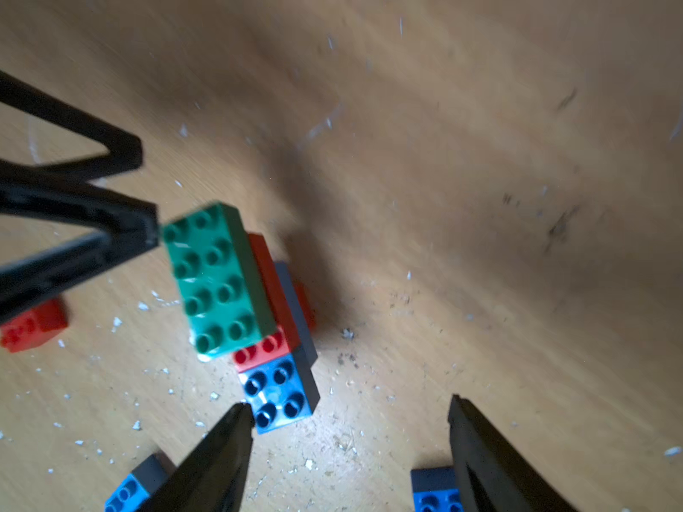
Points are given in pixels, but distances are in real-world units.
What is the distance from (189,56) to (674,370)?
383mm

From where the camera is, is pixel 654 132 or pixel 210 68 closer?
pixel 654 132

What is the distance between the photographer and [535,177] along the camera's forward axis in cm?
18.5

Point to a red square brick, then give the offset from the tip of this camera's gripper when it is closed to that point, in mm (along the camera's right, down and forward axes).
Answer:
(33, 326), offset (-234, 0, 122)

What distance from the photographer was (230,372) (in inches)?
8.37

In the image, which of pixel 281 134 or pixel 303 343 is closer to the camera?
pixel 303 343

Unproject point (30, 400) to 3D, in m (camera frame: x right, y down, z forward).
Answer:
(-0.258, 0.112, 0.238)

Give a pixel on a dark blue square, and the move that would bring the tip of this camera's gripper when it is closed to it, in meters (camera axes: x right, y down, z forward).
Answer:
(278, 393), offset (-0.033, 0.015, 0.051)

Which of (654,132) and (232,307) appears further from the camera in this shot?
(654,132)

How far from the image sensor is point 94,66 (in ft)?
0.759

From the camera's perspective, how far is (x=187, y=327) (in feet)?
0.716

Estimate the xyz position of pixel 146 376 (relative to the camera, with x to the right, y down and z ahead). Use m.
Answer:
(-0.151, 0.087, 0.223)

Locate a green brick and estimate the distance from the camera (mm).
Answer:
(217, 279), 129 mm

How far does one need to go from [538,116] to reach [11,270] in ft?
0.849

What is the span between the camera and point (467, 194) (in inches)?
7.49

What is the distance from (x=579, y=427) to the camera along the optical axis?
179 mm

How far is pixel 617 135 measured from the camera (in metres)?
0.179

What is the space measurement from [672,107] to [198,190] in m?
0.317

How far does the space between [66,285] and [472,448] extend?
129 mm

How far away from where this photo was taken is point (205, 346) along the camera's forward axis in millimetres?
129
